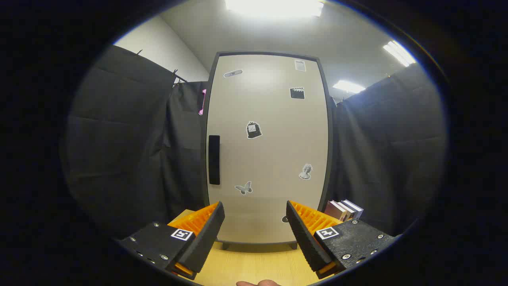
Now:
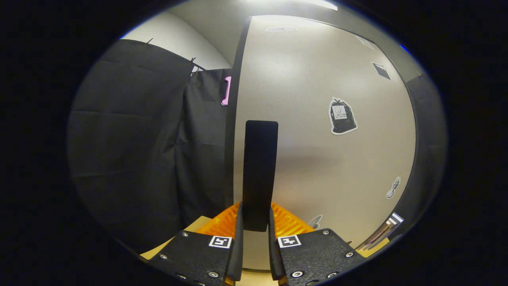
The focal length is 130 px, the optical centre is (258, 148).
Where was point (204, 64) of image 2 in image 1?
[186, 75]
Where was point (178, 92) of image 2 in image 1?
[162, 103]
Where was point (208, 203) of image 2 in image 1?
[191, 199]
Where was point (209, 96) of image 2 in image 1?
[188, 106]
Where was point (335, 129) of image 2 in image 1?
[249, 137]
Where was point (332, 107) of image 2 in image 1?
[249, 126]
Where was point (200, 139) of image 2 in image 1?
[181, 144]
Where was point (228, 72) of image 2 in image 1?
[205, 85]
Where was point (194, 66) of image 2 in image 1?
[176, 77]
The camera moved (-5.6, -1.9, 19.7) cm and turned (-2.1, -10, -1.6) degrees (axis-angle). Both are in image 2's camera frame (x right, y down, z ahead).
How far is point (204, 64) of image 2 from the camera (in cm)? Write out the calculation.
Same point in image 1: (186, 75)
Lens distortion: too large to triangulate
Estimated depth: about 136.1 cm
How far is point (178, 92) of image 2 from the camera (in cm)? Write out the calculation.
Same point in image 1: (162, 103)
Lens distortion: too large to triangulate
Estimated depth: about 80.5 cm
